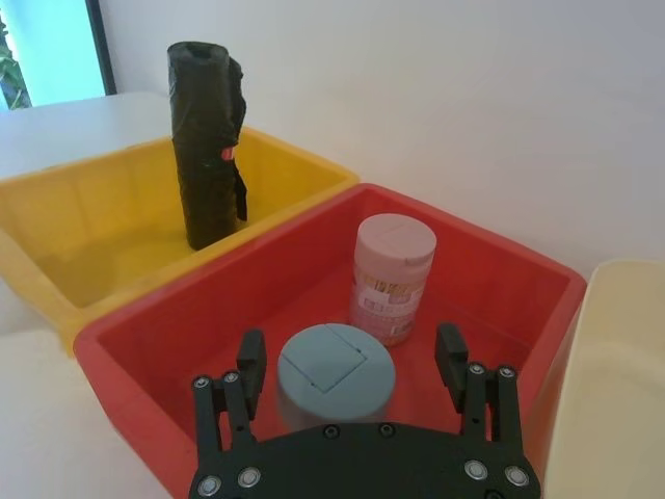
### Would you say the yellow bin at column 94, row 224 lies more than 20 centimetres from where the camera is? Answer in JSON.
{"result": true}

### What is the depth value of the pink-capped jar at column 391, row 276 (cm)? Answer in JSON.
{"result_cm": 24.6}

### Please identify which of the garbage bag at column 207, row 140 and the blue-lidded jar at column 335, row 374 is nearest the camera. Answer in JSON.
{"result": "blue-lidded jar"}

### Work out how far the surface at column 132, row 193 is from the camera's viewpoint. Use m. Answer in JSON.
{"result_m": 0.367}

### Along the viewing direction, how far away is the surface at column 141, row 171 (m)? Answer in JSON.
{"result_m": 0.366}

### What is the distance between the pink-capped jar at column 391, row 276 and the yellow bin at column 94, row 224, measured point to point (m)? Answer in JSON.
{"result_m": 0.265}

